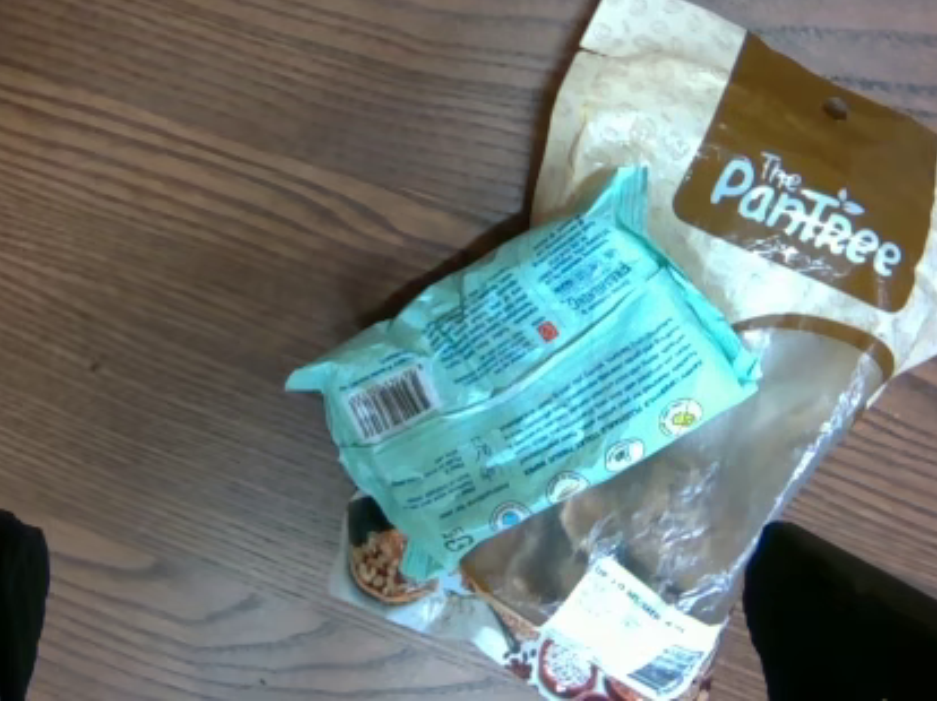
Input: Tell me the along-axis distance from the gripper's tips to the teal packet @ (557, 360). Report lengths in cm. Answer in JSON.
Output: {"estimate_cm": 11.4}
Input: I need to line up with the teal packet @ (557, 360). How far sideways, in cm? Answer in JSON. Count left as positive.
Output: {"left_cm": -5.0}
